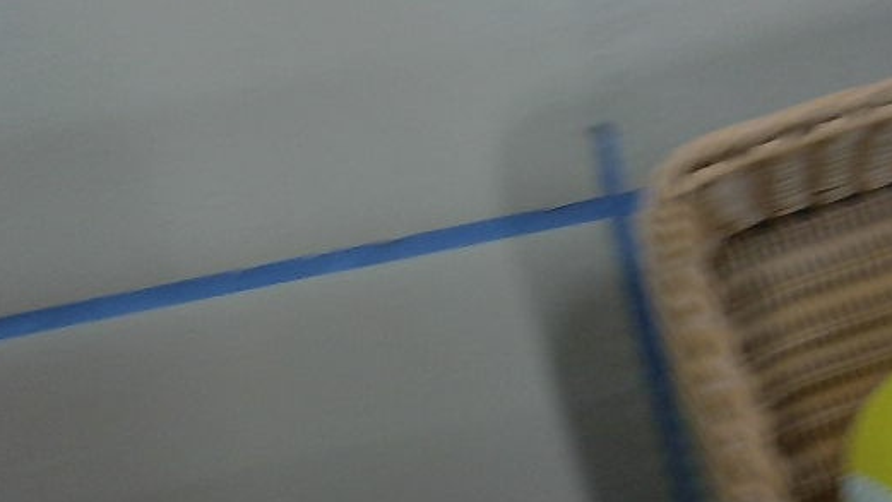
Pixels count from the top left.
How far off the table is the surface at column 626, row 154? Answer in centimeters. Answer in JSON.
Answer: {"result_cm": 0.0}
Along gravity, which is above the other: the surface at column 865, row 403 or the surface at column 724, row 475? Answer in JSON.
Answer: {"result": "surface at column 724, row 475"}
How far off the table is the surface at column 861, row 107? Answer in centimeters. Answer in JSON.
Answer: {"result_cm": 6.8}
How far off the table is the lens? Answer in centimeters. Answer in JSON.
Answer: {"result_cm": 34.1}
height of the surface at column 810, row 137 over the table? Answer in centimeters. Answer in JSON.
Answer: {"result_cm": 6.7}
